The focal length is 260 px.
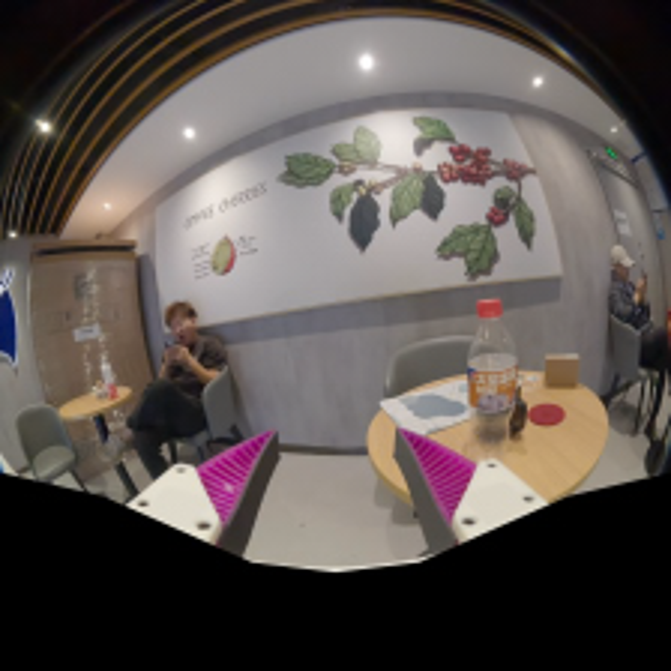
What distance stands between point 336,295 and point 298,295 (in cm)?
24.2

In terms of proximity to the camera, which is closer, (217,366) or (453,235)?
(453,235)

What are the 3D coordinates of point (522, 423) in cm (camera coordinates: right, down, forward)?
(32.0, 15.3, 34.2)

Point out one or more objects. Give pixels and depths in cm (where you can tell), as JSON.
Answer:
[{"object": "person", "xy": [175, 384]}, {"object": "round wooden table", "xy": [576, 453]}, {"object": "grey chair", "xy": [429, 363], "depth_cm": 125.3}, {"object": "leaf-and-berry mural", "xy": [405, 187], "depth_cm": 129.3}, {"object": "clear plastic bottle", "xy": [495, 366]}, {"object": "paper placemat", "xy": [438, 417], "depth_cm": 51.2}]

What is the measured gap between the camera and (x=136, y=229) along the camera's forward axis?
1.860 metres

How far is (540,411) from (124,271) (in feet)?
8.746

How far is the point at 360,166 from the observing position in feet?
4.352

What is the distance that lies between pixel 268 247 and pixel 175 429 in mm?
1237

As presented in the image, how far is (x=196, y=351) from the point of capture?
160.3cm

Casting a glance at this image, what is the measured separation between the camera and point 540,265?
1163 mm

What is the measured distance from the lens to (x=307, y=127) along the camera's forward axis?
4.409ft

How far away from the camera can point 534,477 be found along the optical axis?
0.244 m

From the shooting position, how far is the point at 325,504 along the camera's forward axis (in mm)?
1207

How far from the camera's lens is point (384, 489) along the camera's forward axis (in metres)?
1.265

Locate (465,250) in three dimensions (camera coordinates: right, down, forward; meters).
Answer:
(0.723, -0.469, 1.279)

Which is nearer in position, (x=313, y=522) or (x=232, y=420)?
(x=313, y=522)

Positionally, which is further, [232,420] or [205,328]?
[205,328]

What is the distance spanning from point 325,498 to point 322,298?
3.827ft
